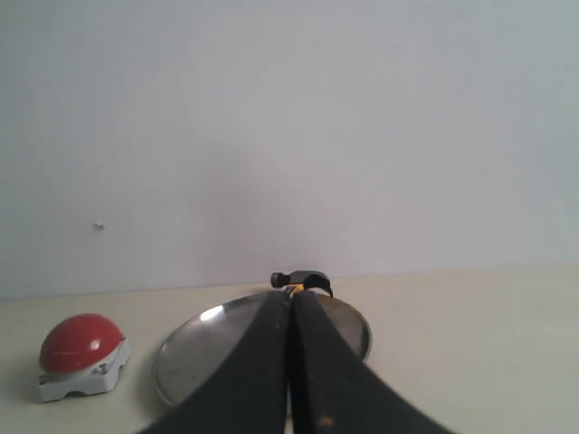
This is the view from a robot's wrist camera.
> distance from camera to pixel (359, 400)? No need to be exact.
7 centimetres
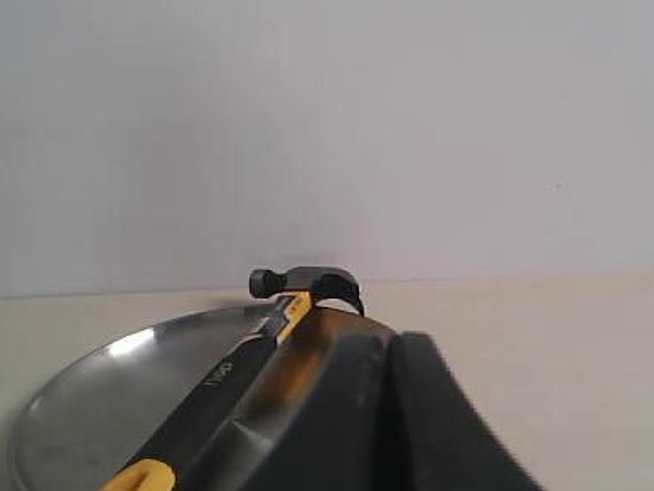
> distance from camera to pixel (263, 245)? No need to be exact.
73 centimetres
